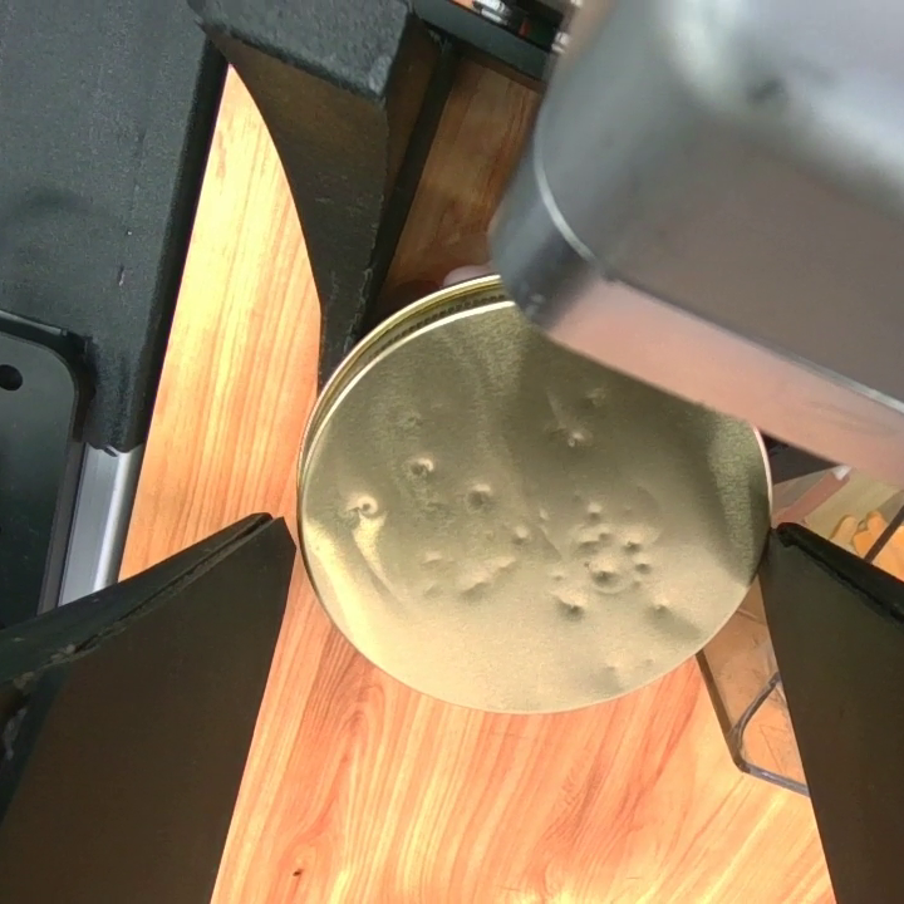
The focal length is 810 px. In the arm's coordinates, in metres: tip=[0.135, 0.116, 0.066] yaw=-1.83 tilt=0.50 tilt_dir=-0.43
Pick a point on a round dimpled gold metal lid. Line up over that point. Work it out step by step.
Round dimpled gold metal lid: pixel (538, 500)
Where the gripper would land: (521, 542)
Offset right in the picture ≈ 0.003 m
Offset up in the picture ≈ 0.012 m
Picture right, in the arm's axes = (cos(yaw), sin(yaw)) = (cos(-1.83), sin(-1.83)) = (-0.256, -0.967)
Picture up, in the arm's axes = (-sin(yaw), cos(yaw)) = (0.967, -0.256)
Move = offset right × picture right + offset up × picture up = 0.003 × (-0.256, -0.967) + 0.012 × (0.967, -0.256) = (0.011, -0.006) m
Target = tip + move = (0.135, 0.116) + (0.011, -0.006) = (0.146, 0.110) m
Length of the move = √(0.011² + (-0.006)²) = 0.013 m
Lined up already (within 0.02 m)? 0.013 < 0.02, so yes
